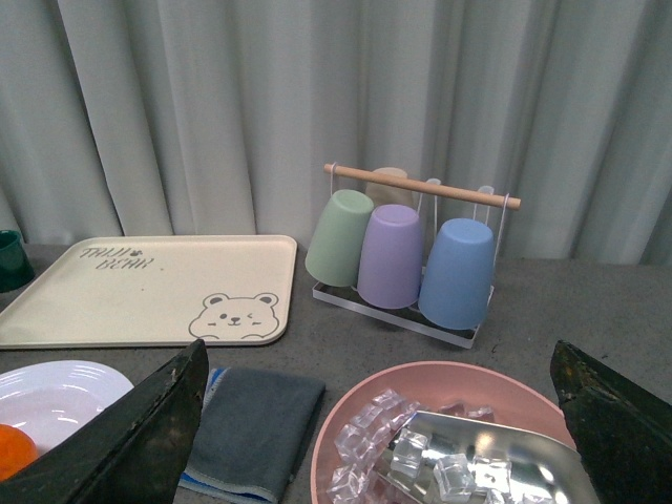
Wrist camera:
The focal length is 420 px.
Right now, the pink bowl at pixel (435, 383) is 28.2 cm from the gripper tips.
